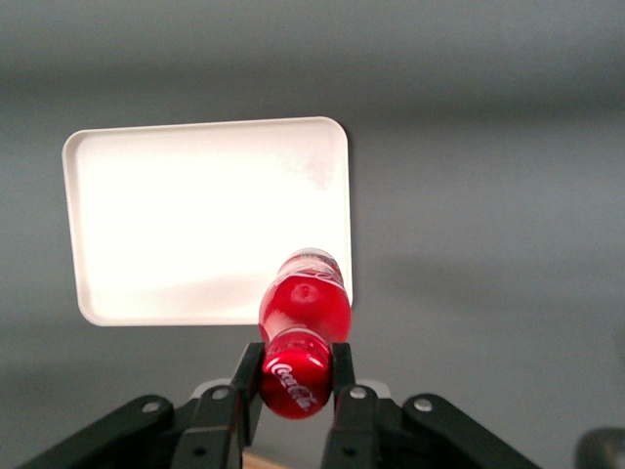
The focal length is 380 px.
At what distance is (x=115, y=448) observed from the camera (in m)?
0.09

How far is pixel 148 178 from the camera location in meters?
0.50

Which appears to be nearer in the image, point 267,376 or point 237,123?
point 267,376

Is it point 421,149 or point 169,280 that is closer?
point 421,149

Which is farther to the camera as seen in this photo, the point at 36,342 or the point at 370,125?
the point at 36,342

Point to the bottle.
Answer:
(304, 323)

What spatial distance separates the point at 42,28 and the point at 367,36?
42.0 cm

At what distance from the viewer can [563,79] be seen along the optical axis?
0.46m

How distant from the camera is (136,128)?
48.9 centimetres

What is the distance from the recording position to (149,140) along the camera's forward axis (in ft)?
1.61

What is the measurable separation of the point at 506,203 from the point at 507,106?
121mm

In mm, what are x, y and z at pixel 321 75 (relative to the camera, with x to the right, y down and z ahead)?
(6, -200, 472)

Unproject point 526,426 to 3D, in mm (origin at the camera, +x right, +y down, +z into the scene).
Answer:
(286, 262, 508)

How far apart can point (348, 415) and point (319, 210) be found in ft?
1.31

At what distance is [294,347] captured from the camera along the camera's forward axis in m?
0.13

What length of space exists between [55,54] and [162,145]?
183 millimetres

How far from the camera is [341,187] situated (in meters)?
0.48

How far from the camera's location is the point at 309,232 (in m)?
0.49
